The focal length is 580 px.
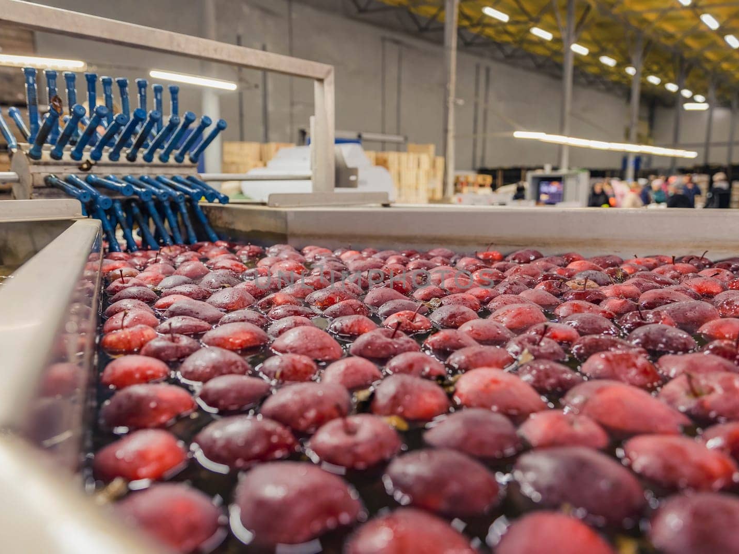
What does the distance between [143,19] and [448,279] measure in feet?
36.8

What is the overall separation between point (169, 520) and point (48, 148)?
11.7 ft

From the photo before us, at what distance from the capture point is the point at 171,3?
465 inches

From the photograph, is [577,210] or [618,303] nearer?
[618,303]

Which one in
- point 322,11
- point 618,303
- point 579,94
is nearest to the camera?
point 618,303

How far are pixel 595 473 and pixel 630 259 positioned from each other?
252 centimetres

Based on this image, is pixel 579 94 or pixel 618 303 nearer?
pixel 618 303

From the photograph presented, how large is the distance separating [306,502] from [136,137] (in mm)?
4028

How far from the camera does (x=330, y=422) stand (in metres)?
1.03

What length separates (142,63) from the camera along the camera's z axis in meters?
11.3

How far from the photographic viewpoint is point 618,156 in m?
33.9

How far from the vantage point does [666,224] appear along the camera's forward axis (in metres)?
3.26

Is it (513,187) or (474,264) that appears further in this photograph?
(513,187)

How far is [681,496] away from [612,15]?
1860 cm

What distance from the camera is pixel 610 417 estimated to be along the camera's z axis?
1.09 metres

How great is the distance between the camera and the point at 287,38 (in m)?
14.0

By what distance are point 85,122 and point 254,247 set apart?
1839mm

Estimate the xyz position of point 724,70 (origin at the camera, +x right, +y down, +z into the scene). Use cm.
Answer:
(1506, -878, 2475)

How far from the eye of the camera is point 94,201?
11.4ft

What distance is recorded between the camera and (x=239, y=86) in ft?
38.2

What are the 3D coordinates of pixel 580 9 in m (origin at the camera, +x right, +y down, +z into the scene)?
(6.43, -8.13, 17.75)

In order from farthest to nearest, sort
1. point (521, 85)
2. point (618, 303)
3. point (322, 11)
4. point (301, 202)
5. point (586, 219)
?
point (521, 85) > point (322, 11) > point (301, 202) > point (586, 219) > point (618, 303)

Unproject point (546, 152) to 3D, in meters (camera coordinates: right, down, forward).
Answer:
(7.57, -5.32, 25.01)
